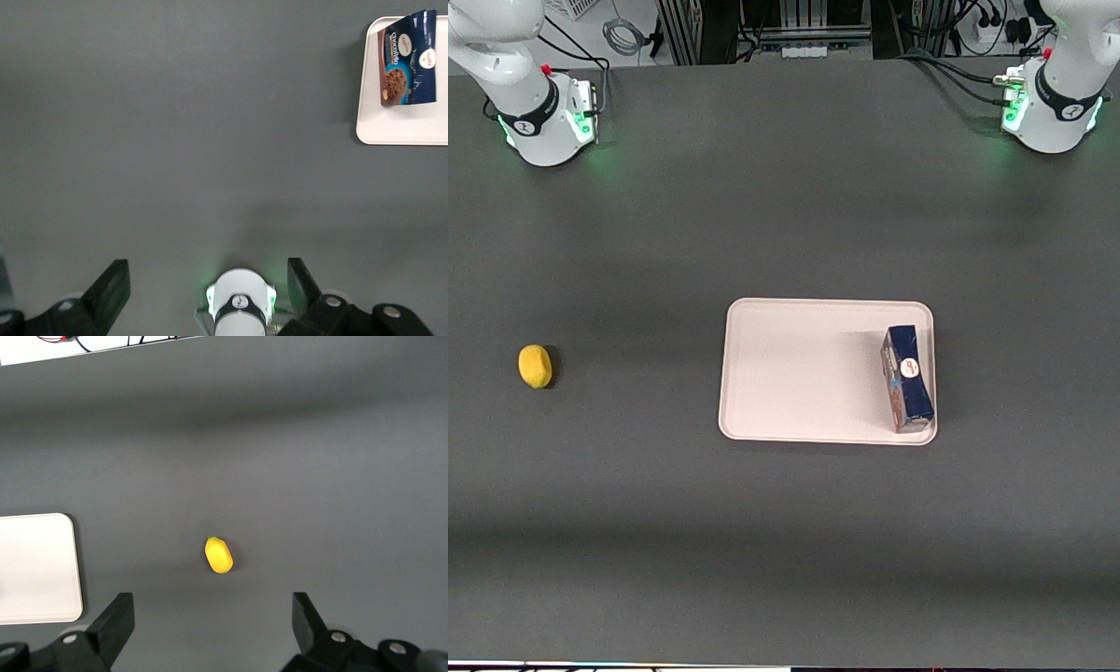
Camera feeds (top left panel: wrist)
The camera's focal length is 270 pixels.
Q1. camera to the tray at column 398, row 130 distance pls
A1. Approx. 593 millimeters.

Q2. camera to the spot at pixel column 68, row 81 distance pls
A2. Approx. 603 millimeters.

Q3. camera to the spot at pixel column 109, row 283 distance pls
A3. Approx. 126 millimeters.

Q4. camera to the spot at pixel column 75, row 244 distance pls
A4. Approx. 704 millimeters.

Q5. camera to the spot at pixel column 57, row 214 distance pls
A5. Approx. 687 millimeters.

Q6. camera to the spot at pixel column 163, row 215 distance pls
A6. Approx. 674 millimeters.

